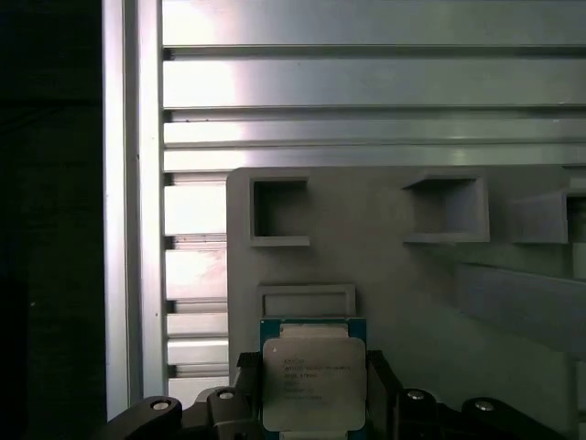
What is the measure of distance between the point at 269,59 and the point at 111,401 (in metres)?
0.237

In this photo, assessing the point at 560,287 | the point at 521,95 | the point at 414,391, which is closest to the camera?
the point at 414,391

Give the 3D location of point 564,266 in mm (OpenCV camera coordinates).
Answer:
(175, 27, 230)

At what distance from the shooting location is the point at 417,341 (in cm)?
22.4

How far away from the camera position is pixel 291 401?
0.485ft

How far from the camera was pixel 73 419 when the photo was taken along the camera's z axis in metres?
1.038

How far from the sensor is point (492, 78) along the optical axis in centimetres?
23.6

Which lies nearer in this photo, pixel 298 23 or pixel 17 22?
pixel 298 23

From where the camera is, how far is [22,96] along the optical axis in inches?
41.40

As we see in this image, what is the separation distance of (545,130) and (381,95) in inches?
4.38

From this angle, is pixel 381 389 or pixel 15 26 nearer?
pixel 381 389

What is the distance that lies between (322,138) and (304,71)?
1.75 inches

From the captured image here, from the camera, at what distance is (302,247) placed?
0.732 ft

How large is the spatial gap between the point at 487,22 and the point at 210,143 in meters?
0.199

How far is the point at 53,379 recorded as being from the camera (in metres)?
1.036

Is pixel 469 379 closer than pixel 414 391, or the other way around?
pixel 414 391

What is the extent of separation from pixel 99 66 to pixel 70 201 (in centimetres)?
40.5

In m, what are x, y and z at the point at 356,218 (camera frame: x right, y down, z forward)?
(0.040, -0.003, 0.225)

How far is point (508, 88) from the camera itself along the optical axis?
0.776 feet

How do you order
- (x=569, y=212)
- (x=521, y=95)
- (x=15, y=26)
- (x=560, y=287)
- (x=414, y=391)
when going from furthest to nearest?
(x=15, y=26), (x=521, y=95), (x=569, y=212), (x=560, y=287), (x=414, y=391)

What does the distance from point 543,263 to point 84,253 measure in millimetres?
1124

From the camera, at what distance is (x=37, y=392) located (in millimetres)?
1033

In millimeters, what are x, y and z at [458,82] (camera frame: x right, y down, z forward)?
(109, -92, 235)
